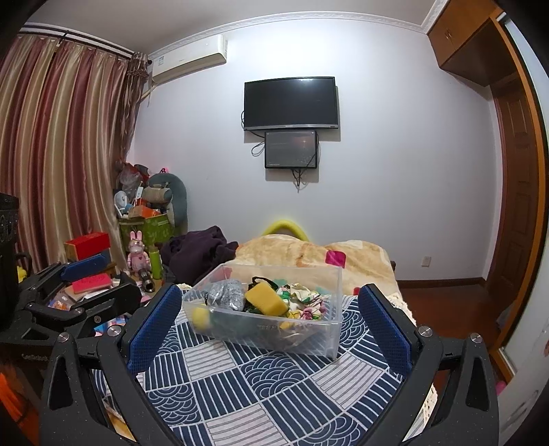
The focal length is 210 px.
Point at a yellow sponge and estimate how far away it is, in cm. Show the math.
Position in the image: (261, 296)
Opposite edges: (259, 309), (276, 292)
Size in pixels = √((276 - 259)² + (309 - 292)²) = 24 px
True size ≈ 3.3 cm
Depth = focal length · true size / size in pixels = 210 · 3.3 / 24 = 28.9 cm
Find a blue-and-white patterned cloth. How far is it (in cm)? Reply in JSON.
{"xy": [218, 392], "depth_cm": 21.0}
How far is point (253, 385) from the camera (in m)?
0.22
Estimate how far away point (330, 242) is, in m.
1.64
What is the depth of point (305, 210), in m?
1.63
